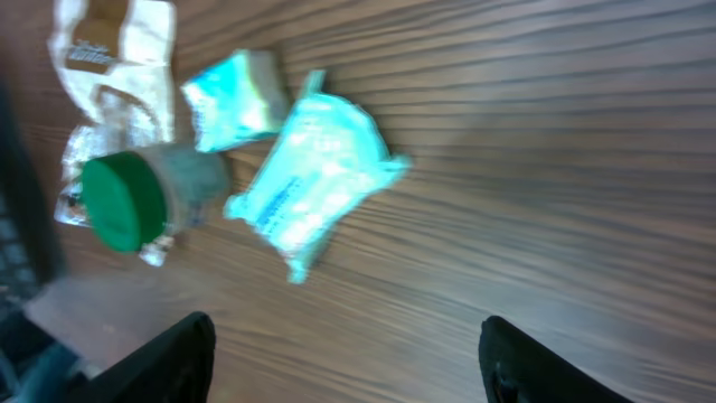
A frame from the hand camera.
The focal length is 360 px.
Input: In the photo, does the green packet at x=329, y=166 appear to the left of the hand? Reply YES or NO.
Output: YES
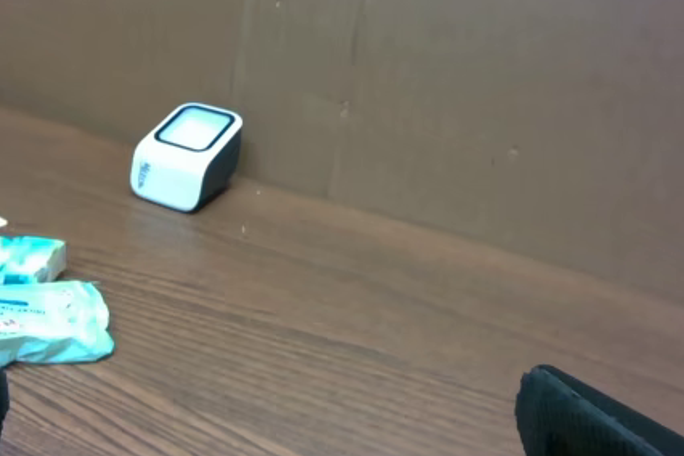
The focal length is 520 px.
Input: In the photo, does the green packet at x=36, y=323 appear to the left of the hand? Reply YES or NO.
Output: YES
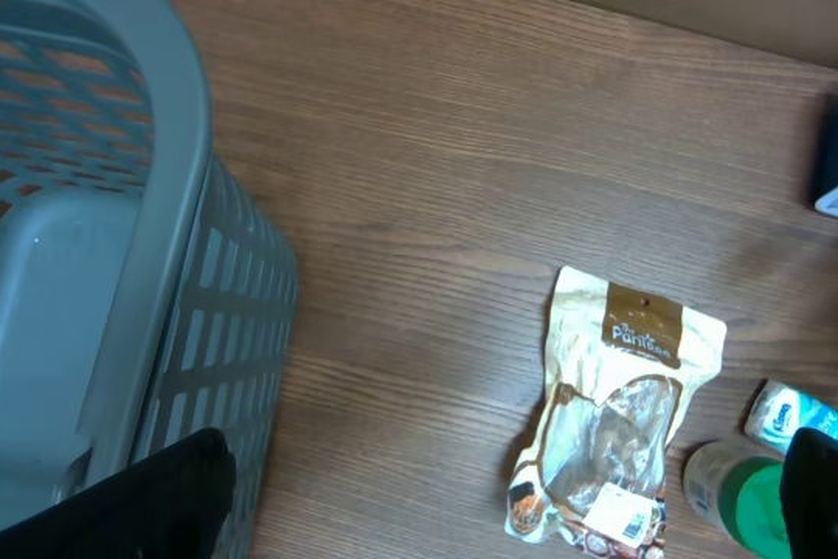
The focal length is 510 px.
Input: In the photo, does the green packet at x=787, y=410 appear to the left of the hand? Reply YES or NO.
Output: NO
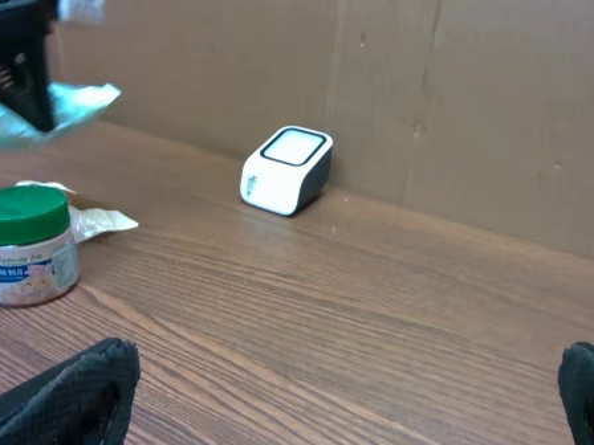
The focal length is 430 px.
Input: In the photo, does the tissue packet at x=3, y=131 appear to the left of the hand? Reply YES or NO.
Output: YES
